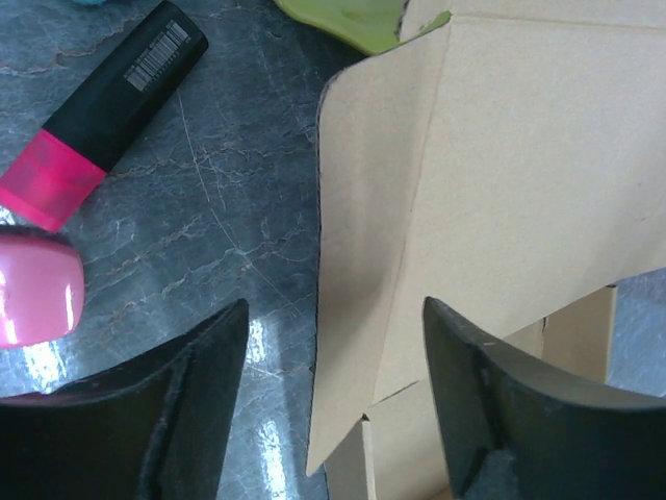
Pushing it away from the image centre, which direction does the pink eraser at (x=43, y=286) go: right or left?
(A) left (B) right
A
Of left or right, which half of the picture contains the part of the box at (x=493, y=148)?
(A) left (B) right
B
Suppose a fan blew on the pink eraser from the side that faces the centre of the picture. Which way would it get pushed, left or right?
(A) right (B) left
B
